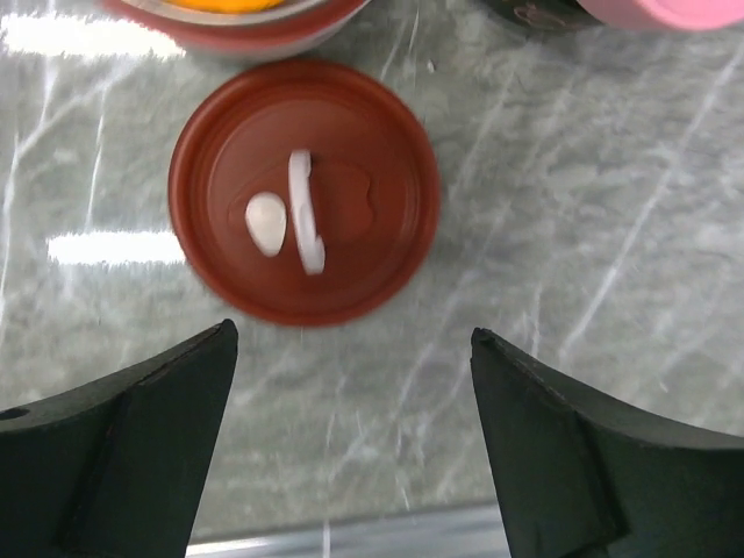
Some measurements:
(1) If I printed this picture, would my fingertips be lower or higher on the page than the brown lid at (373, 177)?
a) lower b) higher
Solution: a
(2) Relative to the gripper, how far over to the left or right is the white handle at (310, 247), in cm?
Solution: 1.7 cm to the left
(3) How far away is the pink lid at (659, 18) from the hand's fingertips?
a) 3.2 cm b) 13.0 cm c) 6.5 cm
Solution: b
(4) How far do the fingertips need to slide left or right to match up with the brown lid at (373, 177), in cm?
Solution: 0.6 cm to the right
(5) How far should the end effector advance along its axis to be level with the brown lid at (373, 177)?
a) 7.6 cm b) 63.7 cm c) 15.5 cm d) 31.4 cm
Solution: a
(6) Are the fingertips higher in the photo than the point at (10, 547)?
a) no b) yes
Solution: b
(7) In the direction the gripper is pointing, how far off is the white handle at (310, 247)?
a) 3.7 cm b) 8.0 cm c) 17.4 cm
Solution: a
